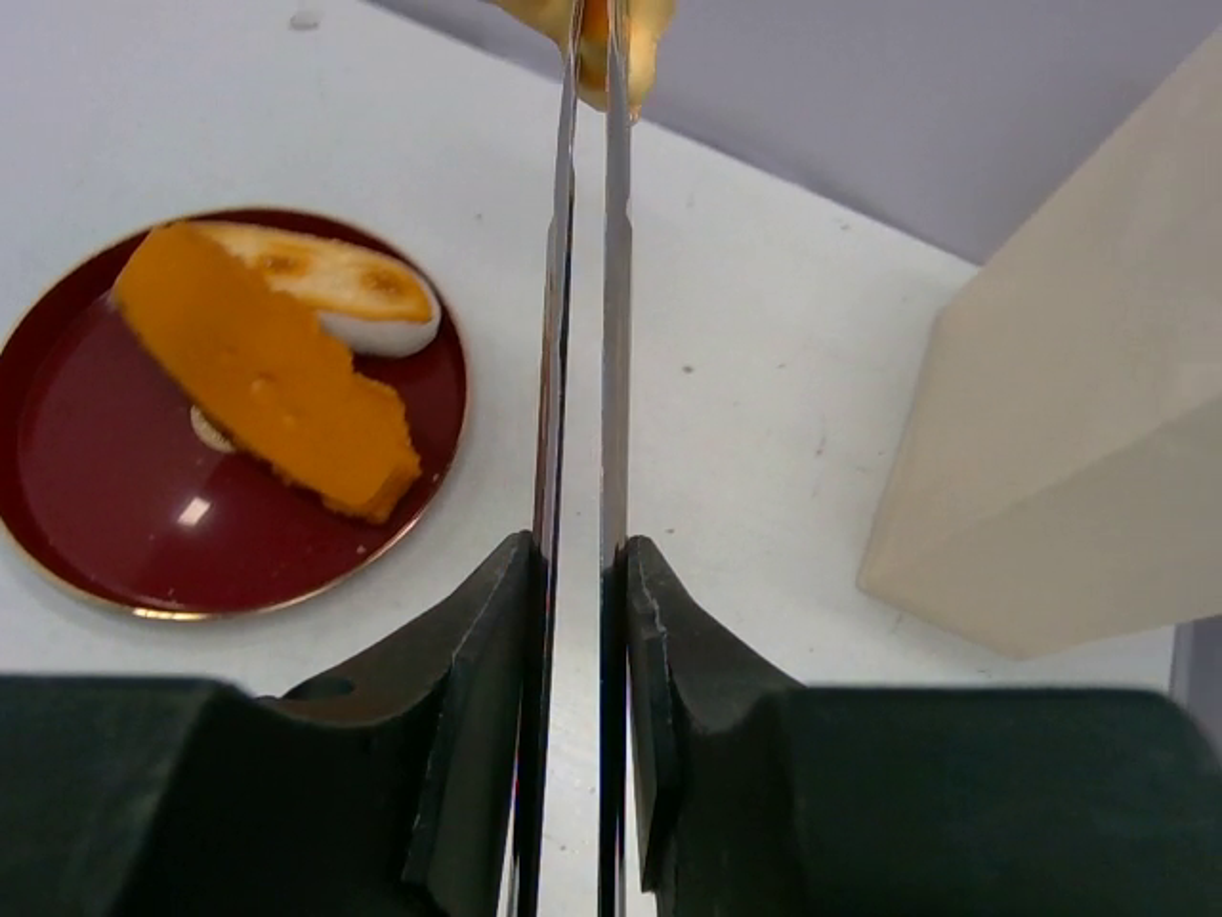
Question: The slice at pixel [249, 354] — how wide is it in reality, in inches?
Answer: 3.3

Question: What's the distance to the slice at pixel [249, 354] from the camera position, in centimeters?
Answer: 45.3

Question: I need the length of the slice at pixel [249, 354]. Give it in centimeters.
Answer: 21.9

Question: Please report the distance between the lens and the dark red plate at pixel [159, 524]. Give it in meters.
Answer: 0.464

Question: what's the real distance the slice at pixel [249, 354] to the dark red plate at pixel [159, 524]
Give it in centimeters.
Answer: 12.2

